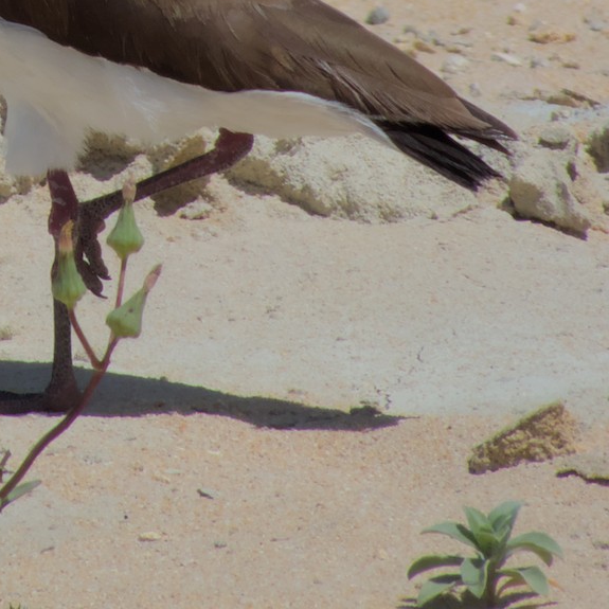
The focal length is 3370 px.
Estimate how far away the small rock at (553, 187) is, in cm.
1086.7
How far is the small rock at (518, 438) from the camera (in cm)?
835.9
